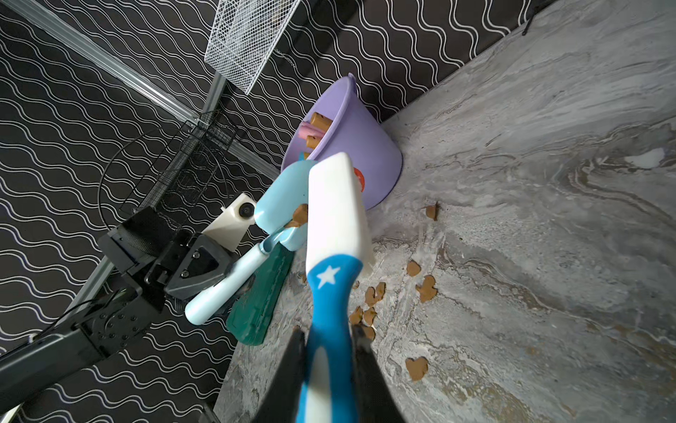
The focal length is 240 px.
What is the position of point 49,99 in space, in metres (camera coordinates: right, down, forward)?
(-0.740, -0.266, 0.626)

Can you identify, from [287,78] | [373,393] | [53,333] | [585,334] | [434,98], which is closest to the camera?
[373,393]

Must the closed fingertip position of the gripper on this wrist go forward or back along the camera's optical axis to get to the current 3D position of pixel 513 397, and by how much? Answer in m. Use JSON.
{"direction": "forward", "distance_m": 0.112}

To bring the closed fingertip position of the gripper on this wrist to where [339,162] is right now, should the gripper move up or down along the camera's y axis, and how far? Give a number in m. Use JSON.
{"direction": "up", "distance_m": 0.080}

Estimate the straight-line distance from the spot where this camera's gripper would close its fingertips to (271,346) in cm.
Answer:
53.3

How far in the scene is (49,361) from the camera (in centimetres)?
26.7

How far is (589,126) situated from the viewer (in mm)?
256

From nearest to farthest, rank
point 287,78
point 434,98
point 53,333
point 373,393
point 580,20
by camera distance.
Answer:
point 373,393 < point 53,333 < point 580,20 < point 434,98 < point 287,78

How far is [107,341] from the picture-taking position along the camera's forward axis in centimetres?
28.5

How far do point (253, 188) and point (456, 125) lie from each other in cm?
73.8

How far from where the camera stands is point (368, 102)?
64.2 centimetres

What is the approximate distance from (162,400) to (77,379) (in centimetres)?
19.2

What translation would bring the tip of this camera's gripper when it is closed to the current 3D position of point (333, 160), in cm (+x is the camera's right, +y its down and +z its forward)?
(0.0, -8.3, 7.7)

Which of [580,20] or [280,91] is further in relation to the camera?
[280,91]

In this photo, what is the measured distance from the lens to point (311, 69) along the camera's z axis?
0.623m

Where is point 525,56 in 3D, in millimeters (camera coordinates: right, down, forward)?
(307, -217, 365)

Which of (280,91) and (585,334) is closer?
(585,334)

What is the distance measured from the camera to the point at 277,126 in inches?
31.79

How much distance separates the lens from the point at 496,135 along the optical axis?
34.0 cm

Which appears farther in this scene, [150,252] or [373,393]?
[150,252]

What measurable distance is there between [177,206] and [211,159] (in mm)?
196

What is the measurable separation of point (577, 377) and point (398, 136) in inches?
17.58

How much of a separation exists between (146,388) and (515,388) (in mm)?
800

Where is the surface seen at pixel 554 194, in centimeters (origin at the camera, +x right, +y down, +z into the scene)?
(24.3, -1.2, 25.2)

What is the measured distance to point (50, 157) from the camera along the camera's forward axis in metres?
0.600

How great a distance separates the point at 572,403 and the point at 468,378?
76mm

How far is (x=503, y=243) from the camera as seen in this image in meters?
0.269
